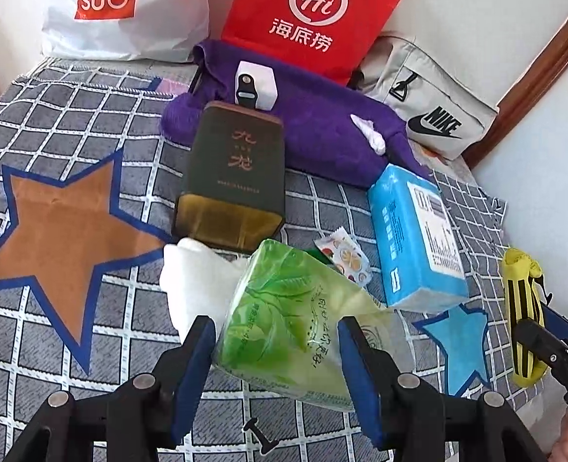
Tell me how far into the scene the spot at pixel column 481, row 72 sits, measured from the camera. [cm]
Approx. 55.5 centimetres.
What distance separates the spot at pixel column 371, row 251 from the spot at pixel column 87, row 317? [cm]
Approx. 28.1 centimetres.
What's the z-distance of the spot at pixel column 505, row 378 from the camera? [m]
Approx. 0.309 metres.
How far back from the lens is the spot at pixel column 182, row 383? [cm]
Approx. 7.1 centimetres.
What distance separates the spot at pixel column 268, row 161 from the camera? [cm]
Approx. 23.8 centimetres.
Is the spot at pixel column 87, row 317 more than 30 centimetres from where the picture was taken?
Nope.
